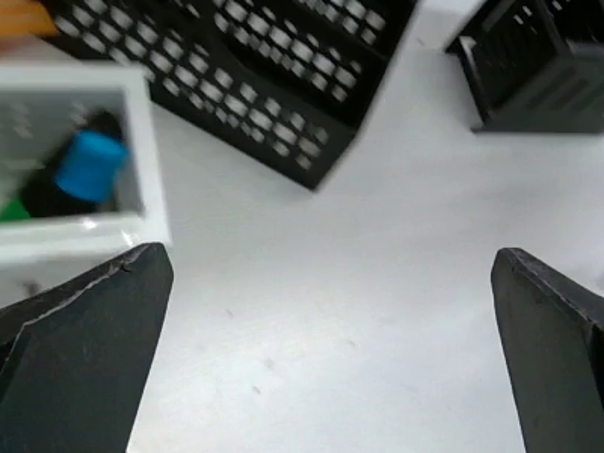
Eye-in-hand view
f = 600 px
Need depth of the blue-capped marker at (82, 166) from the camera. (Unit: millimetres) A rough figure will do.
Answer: 294 mm
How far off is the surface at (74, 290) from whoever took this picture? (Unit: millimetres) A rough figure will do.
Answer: 113 mm
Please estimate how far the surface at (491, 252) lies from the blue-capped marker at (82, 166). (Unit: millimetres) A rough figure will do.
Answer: 369 mm
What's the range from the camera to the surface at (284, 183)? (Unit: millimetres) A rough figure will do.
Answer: 481 mm
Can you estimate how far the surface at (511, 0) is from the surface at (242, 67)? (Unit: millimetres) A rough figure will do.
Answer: 269 mm
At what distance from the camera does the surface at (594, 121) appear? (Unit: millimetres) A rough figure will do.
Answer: 618 mm
